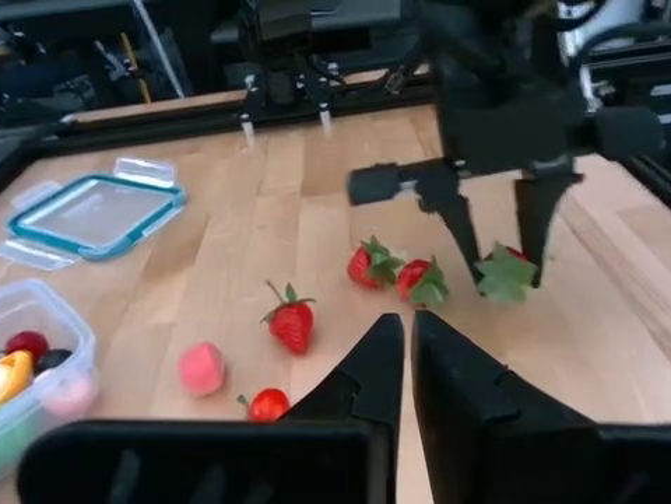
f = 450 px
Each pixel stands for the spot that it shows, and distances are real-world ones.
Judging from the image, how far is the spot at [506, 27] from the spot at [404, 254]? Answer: ~19 centimeters.
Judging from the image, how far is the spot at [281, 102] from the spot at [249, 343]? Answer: ~41 centimeters.
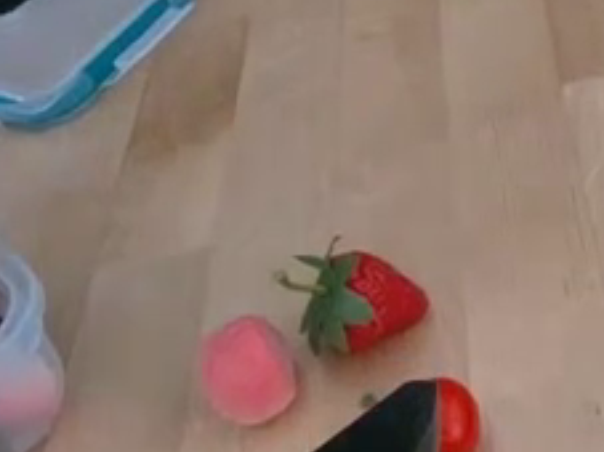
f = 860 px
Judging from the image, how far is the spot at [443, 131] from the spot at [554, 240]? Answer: ~8 centimeters.
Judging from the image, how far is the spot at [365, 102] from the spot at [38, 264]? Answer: ~14 centimeters.
